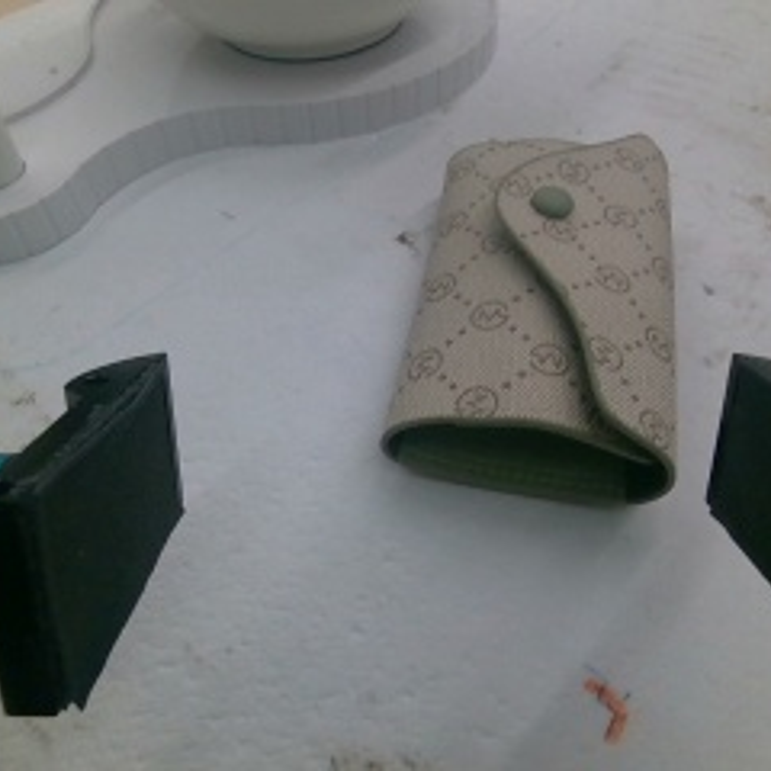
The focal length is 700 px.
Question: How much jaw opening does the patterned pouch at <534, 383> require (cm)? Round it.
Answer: 6 cm

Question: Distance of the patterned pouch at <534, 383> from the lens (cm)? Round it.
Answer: 14 cm

